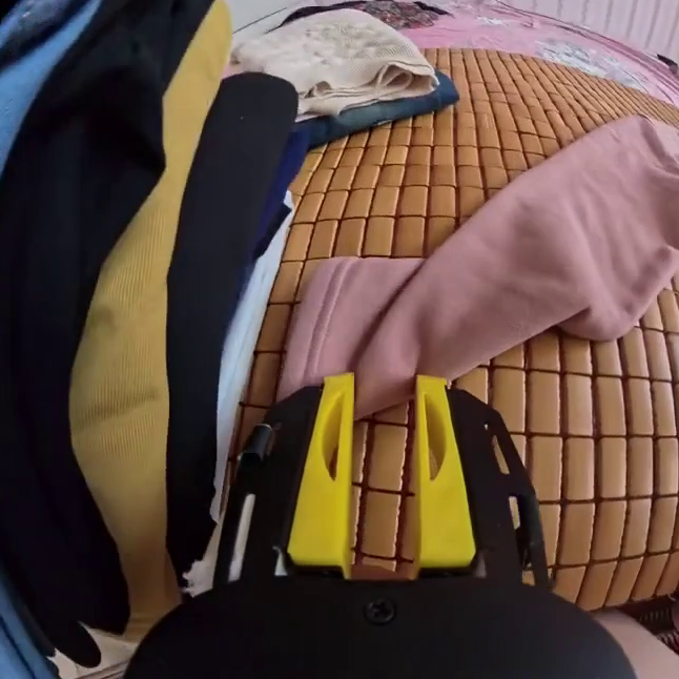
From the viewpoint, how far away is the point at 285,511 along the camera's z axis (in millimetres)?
67

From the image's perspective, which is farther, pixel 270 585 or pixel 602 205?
pixel 602 205

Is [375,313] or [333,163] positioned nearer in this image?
[375,313]

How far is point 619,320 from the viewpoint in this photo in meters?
0.14

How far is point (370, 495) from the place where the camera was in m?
0.16

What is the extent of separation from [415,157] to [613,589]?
40.1 cm

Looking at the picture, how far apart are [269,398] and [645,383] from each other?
0.27m

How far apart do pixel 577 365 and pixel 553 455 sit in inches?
2.46

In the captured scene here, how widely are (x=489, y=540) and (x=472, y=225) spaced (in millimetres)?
204

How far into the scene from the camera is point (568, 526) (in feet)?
0.38

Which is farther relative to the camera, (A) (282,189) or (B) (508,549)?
(A) (282,189)

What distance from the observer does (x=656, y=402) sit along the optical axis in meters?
0.12

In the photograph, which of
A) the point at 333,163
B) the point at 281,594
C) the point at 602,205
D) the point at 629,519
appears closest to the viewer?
the point at 281,594

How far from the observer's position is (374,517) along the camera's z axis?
15.5cm

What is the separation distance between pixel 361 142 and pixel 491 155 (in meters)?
0.14

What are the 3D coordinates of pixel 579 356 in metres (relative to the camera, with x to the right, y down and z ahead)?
(0.156, 0.007, 0.152)

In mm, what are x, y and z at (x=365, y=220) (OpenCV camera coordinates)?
(19, -102, 244)

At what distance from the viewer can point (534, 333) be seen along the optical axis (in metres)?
0.16

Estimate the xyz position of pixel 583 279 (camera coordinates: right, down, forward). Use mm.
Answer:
(158, -46, 150)

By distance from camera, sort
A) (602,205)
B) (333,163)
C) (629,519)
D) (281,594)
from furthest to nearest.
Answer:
1. (333,163)
2. (602,205)
3. (629,519)
4. (281,594)

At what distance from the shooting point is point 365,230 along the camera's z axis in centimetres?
24.0

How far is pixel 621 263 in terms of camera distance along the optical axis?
15.5 centimetres

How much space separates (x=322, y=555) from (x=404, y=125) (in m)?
0.40
